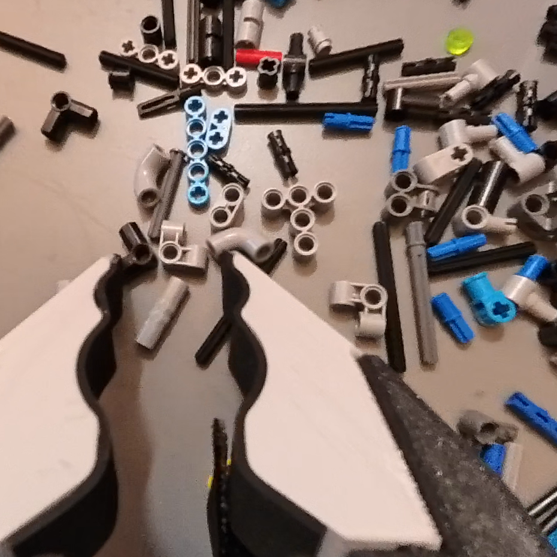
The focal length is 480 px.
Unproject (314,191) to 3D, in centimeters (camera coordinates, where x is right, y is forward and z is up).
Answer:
(0.9, 16.1, 2.7)

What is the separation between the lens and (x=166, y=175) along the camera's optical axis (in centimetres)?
16.1

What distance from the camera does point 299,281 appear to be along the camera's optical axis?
0.524 feet

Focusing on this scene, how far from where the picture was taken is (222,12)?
18.0 cm

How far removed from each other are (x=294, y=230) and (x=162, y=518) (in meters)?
0.10

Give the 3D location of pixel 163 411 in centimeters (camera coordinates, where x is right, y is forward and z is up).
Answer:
(-3.8, 14.6, -4.2)

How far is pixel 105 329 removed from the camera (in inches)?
3.77

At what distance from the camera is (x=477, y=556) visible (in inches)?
2.57

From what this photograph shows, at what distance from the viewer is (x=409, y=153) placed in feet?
0.57

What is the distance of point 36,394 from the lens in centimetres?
7.7

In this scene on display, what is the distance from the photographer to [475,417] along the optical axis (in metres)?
0.15

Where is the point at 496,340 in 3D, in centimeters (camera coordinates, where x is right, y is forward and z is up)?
(6.1, 16.0, -1.9)

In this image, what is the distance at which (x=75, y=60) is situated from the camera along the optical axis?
173mm
